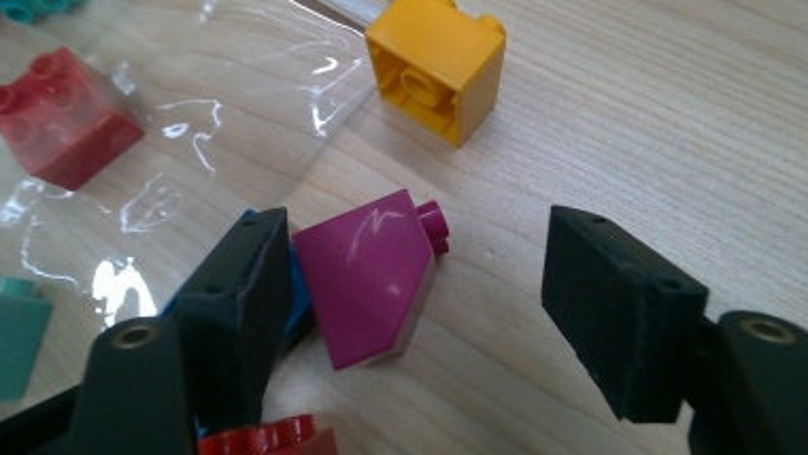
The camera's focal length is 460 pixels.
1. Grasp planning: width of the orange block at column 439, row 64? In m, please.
0.040 meters
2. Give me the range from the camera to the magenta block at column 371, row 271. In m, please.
0.100 meters
